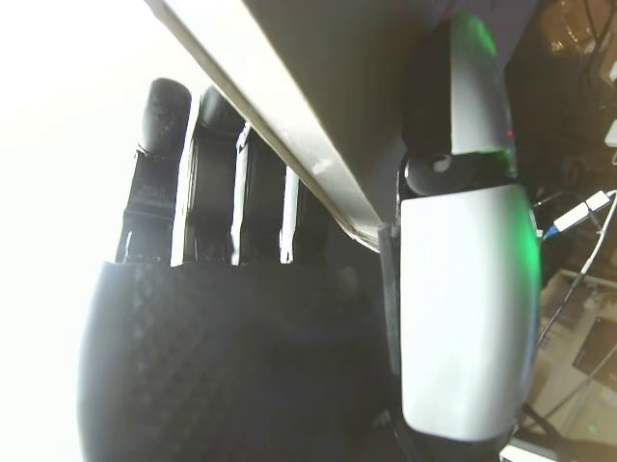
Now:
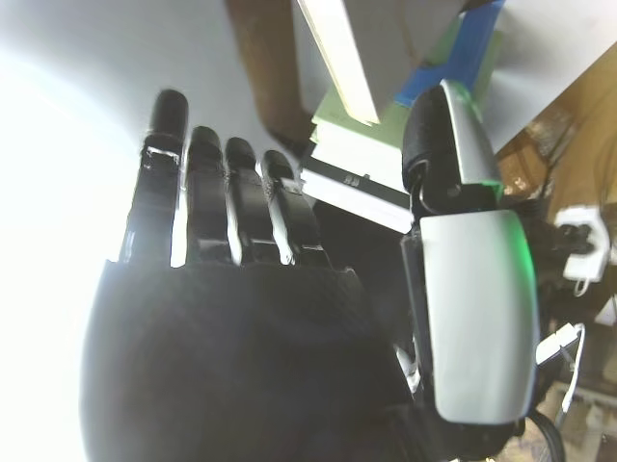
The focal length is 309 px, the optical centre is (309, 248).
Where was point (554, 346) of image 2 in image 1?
[583, 211]
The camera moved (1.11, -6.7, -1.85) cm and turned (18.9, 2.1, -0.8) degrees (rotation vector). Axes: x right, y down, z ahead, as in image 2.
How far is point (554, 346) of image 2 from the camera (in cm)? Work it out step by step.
In image 1: (583, 211)
Lens distortion: too large to triangulate
Depth by eye: about 55.0 cm
